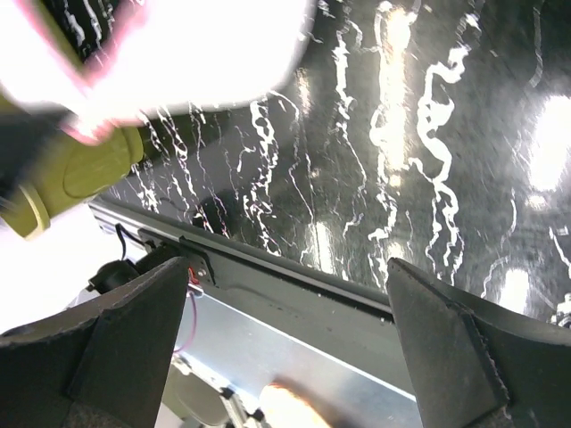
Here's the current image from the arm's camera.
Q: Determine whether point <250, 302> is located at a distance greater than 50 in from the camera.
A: No
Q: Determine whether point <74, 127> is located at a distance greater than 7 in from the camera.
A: Yes
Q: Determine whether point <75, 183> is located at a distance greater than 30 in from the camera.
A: No
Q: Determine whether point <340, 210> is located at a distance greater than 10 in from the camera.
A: Yes
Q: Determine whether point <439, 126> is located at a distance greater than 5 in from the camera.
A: Yes
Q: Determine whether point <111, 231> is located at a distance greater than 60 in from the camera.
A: No
